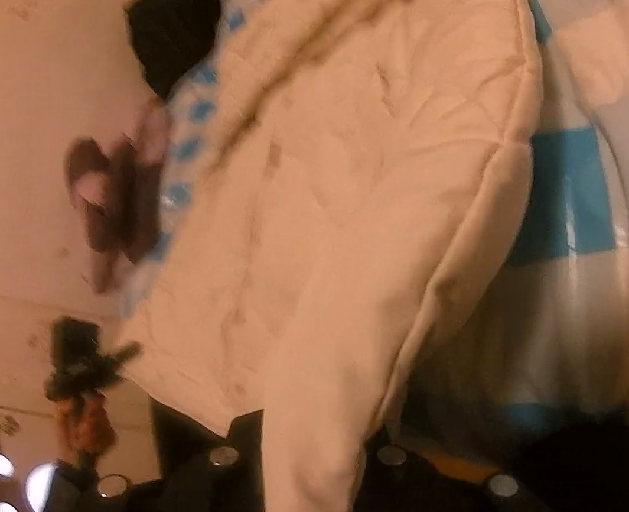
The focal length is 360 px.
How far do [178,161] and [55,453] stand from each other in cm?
85.6

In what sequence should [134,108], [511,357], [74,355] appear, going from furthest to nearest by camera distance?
[134,108]
[74,355]
[511,357]

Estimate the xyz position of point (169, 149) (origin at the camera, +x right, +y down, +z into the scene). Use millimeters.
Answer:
(-310, -236, 719)

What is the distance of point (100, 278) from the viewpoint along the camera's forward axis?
695 millimetres

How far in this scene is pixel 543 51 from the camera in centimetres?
14.0

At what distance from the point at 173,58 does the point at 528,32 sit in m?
1.005

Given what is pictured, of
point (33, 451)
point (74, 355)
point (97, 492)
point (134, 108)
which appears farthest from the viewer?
point (134, 108)

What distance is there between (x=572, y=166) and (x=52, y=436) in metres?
1.149

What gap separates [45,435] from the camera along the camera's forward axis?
0.703 meters

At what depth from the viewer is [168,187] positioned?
2.264 ft

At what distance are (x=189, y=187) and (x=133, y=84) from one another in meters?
0.580

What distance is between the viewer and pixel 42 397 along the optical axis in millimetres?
724

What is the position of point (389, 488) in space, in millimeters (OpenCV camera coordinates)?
(18, 53, 70)

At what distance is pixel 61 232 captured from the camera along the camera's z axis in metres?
0.812

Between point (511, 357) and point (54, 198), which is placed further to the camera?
point (54, 198)

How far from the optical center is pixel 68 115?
2.749 ft

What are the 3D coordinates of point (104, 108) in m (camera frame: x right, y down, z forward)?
(-0.621, -0.463, 0.897)

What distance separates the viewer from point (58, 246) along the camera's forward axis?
80.5cm

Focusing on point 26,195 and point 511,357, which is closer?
point 511,357

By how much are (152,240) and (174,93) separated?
1.397 ft

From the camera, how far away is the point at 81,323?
1.495 ft

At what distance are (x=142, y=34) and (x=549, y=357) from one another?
119.8cm

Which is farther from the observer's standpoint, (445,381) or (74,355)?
(74,355)
